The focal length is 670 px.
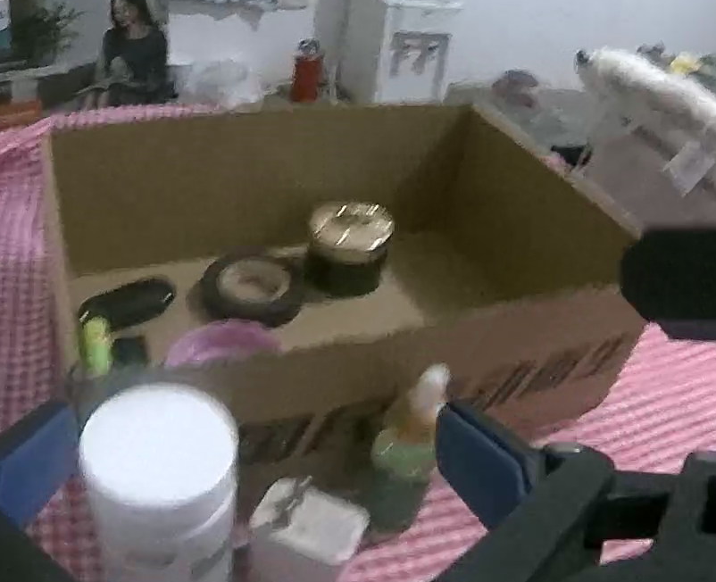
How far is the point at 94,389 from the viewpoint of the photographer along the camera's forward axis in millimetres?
225

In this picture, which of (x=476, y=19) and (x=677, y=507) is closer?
(x=677, y=507)

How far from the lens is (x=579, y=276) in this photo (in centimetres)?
41.6

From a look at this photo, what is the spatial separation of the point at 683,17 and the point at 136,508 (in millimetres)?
3032

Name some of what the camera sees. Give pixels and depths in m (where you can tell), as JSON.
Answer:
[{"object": "cardboard box", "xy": [536, 352], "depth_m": 0.328}, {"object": "purple lid", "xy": [220, 343]}, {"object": "black case", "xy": [127, 300], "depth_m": 0.410}, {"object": "small white box", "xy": [306, 532], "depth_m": 0.263}, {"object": "gold-lidded jar", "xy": [348, 246], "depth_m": 0.441}, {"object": "little green bottle", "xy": [406, 450], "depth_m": 0.288}]

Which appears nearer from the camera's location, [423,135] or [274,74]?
[423,135]

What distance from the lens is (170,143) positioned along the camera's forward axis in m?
0.416

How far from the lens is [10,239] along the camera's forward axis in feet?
1.471

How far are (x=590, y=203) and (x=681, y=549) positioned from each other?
352 millimetres

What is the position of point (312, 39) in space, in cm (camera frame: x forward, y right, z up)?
(193.2, -12.6, 76.5)

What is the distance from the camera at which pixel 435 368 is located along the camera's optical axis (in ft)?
0.897

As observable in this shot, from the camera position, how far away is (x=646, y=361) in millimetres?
453

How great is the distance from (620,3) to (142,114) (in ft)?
7.765

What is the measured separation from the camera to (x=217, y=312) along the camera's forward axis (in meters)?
0.422

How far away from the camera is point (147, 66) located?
1.237 m

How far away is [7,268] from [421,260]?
0.311m

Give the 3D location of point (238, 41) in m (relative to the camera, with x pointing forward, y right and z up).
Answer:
(1.928, -0.353, 0.768)

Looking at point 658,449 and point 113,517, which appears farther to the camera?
point 658,449
